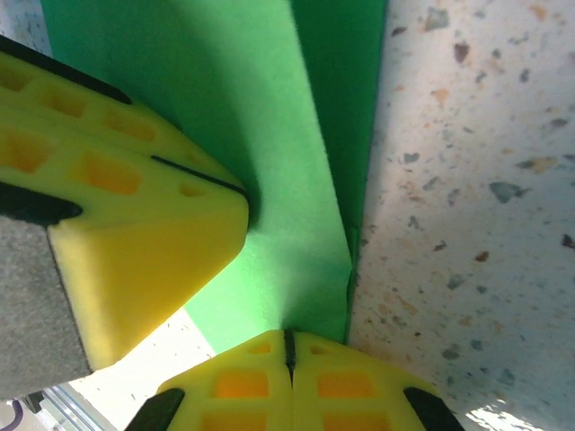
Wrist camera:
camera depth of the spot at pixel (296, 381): 7 cm
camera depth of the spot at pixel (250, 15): 6 cm
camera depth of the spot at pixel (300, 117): 6 cm
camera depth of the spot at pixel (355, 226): 7 cm
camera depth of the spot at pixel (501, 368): 6 cm
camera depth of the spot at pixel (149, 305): 6 cm
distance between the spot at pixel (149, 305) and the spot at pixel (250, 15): 5 cm
